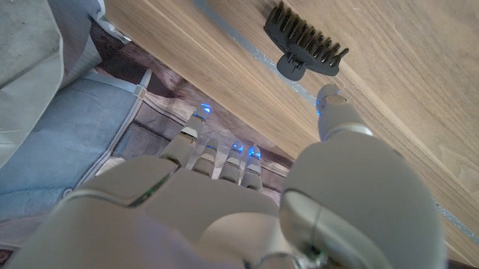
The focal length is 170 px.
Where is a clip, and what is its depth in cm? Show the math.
Position in the image: (306, 45)
Opposite edges: (265, 25), (334, 75)
Apparent size = √((334 − 265)² + (75 − 25)²) = 85 px
Physical size ≈ 10.8 cm
Depth = focal length × physical size ÷ apparent size = 170 × 10.8 ÷ 85 = 21.6 cm
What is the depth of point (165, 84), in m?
0.481
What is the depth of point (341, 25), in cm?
19.8
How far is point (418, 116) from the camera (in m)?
0.248
